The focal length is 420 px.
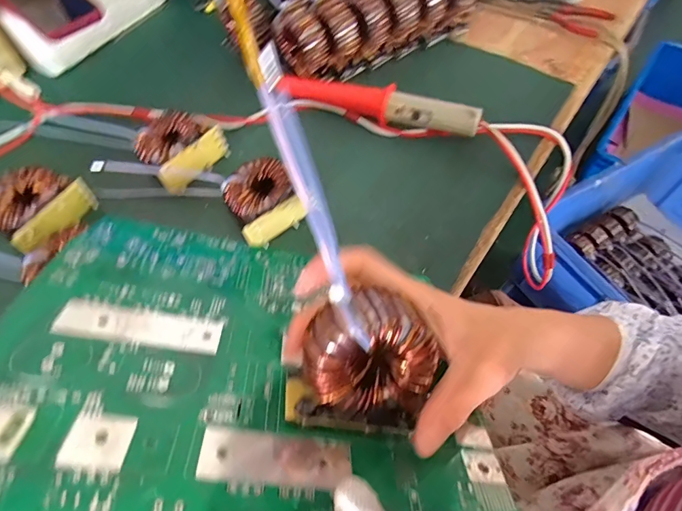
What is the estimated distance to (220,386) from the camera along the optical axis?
230mm

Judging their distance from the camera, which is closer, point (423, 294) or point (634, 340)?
point (423, 294)

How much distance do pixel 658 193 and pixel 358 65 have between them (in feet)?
2.602

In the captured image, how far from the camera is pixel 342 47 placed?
48.3 centimetres

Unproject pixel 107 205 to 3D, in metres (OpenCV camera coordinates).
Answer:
(-0.238, -0.051, 0.426)

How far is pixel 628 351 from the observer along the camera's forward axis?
0.993 feet

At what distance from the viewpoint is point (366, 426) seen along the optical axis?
0.228m

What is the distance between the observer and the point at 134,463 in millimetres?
185

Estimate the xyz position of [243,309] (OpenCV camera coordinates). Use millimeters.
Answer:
(-66, 37, 283)

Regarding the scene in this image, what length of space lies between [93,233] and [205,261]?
0.083m

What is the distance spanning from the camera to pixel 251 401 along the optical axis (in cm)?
22.8

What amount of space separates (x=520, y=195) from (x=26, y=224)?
18.74 inches

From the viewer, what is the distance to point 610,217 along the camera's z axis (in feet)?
2.861

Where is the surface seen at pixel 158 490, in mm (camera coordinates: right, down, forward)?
(-78, 100, 178)

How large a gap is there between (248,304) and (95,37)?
1.493 ft

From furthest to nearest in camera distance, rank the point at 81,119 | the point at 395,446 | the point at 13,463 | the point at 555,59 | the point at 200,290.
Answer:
the point at 555,59 > the point at 81,119 > the point at 200,290 > the point at 395,446 > the point at 13,463

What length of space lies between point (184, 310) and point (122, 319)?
35 mm

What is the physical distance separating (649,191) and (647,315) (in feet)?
2.580

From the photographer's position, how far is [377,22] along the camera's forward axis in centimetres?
46.9

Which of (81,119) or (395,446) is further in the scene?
(81,119)

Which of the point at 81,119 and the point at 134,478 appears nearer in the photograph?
the point at 134,478

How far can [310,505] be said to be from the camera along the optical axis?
192mm

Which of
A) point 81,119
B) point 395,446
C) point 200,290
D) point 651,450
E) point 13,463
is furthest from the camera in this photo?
point 81,119
